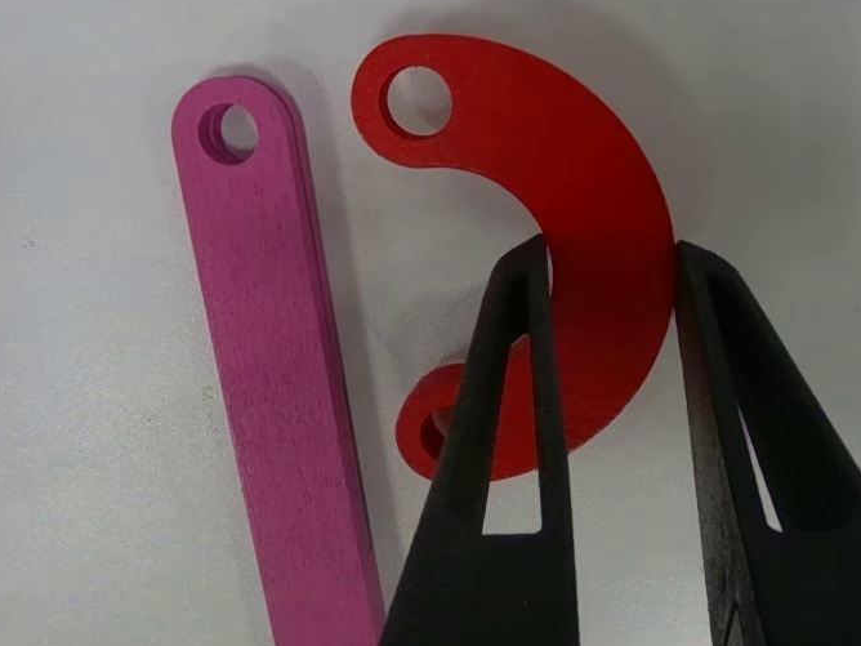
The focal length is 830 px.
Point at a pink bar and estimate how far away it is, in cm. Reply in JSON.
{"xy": [250, 204], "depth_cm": 12.8}
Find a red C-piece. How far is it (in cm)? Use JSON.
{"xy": [531, 136], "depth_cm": 12.5}
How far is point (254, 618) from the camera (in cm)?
15.0
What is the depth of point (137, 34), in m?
0.129
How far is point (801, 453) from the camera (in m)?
0.091
